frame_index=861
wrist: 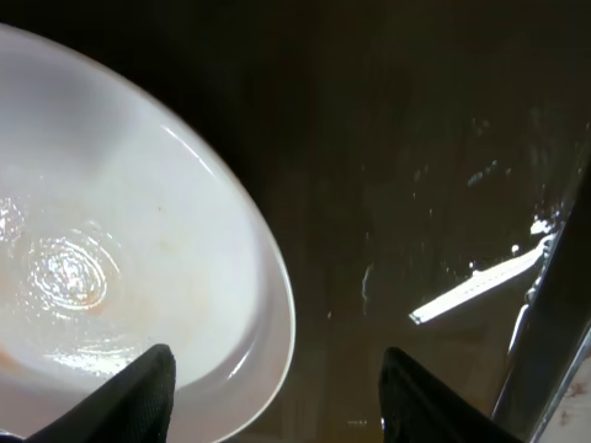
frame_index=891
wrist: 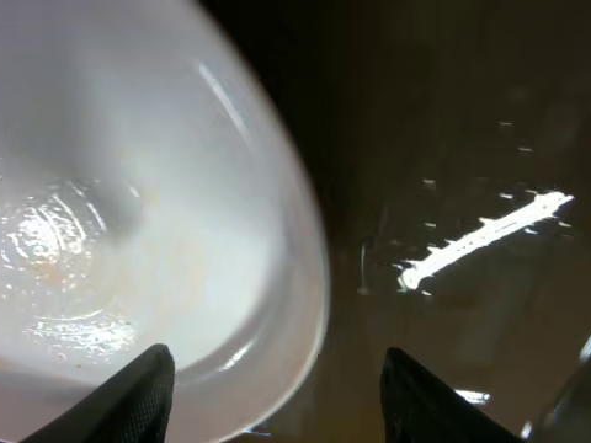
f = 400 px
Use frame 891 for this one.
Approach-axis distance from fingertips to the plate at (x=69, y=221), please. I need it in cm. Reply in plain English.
Estimated 3.2 cm.
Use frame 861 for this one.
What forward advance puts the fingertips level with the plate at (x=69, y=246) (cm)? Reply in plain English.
5.8 cm more.
